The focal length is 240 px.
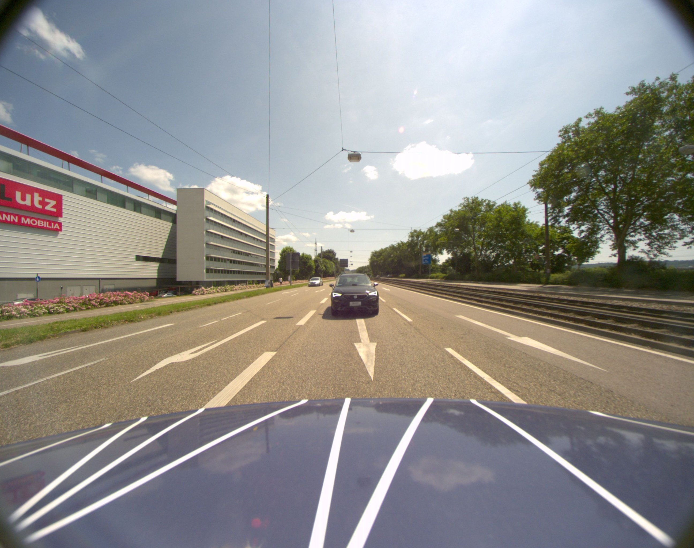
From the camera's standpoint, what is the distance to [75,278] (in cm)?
4960

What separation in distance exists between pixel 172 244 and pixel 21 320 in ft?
256

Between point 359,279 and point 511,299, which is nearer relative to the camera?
point 359,279

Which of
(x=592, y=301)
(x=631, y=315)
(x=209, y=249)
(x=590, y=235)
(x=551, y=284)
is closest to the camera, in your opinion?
(x=631, y=315)

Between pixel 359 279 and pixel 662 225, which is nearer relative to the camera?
pixel 359 279

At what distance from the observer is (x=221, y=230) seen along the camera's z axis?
72443mm

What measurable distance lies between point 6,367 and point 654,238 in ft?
139

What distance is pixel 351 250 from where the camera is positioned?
65.6 m

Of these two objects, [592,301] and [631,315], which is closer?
[631,315]

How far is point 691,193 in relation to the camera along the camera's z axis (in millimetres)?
16419

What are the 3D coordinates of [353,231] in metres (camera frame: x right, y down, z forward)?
(0.80, -7.05, 37.71)

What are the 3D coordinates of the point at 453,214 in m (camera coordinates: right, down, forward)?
(21.18, -12.42, 48.88)

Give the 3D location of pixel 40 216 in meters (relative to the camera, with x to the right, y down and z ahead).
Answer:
(-55.55, -10.95, 44.03)

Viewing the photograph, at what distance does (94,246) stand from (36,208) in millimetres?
11327

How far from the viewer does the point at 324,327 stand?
25.8ft

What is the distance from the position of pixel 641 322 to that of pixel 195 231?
77.1m

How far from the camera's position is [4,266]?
39441 mm

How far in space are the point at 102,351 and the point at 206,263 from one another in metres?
67.5

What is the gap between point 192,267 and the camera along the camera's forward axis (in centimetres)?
6475

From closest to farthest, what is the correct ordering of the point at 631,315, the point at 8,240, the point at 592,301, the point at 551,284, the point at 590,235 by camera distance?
the point at 631,315
the point at 592,301
the point at 590,235
the point at 551,284
the point at 8,240

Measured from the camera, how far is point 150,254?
6751cm

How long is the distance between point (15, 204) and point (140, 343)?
201 feet

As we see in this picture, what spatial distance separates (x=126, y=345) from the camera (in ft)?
21.2
